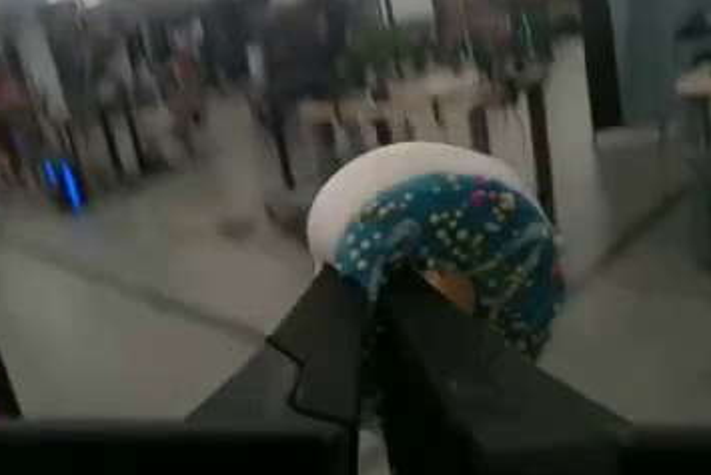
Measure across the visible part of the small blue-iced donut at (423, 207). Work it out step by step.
Real size: about 4.1 cm
Edges: (324, 186), (560, 274)
Size in the image = sqrt((560 - 324)^2 + (274 - 186)^2) = 252 px
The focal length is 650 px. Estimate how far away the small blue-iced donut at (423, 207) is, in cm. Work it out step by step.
Depth = focal length * real size / size in the image = 650 * 4.1 / 252 = 10.6 cm
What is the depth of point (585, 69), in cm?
424.3
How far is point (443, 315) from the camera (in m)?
0.09
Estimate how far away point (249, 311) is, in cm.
358.1
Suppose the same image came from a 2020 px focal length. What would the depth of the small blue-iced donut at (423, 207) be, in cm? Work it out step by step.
Depth = focal length * real size / size in the image = 2020 * 4.1 / 252 = 32.9 cm
